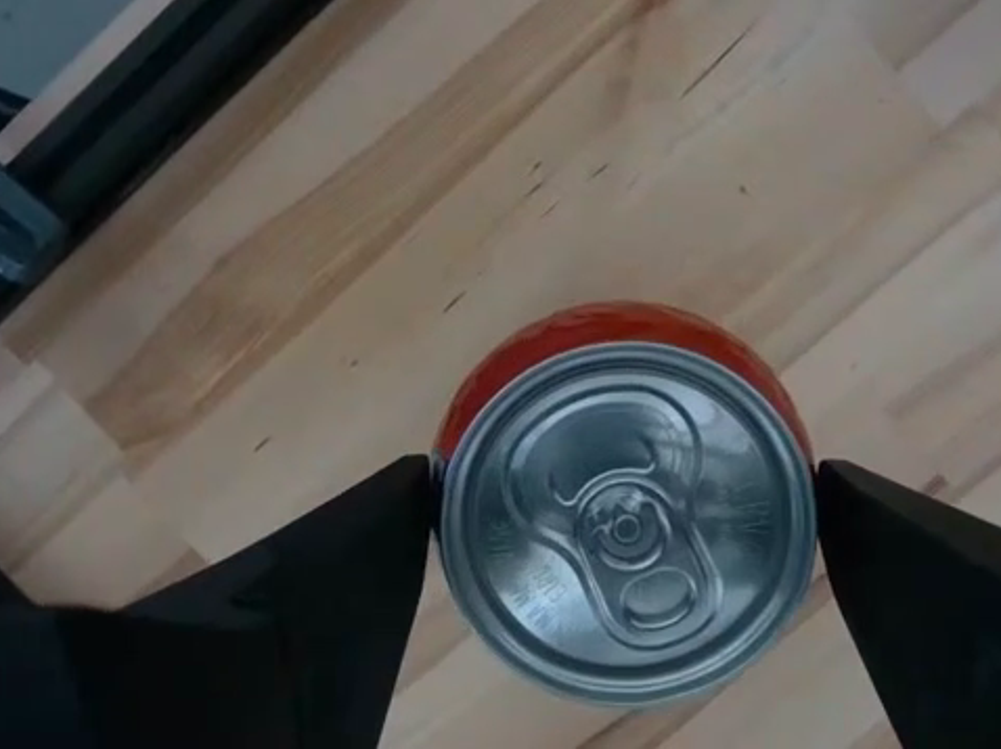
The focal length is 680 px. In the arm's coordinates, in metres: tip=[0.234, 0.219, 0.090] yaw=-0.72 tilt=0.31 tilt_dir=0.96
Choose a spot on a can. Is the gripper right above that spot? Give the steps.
Can: pixel (629, 538)
Spot straight below the gripper: (643, 497)
Gap right in the image ≈ -0.002 m
Gap up in the image ≈ -0.005 m
Image right, in the arm's axes = (cos(yaw), sin(yaw)) = (cos(-0.72), sin(-0.72)) = (0.752, -0.659)
Image up, in the arm's axes = (-sin(yaw), cos(yaw)) = (0.659, 0.752)
Move = gap right * image right + gap up * image up = -0.002 * (0.752, -0.659) + (-0.005) * (0.659, 0.752) = (-0.005, -0.002) m
Goal = tip + move = (0.234, 0.219) + (-0.005, -0.002) = (0.229, 0.217) m
Length of the move = sqrt((-0.005)^2 + (-0.002)^2) = 0.005 m
Lined up (within 0.02 m)? 0.005 < 0.02, so yes
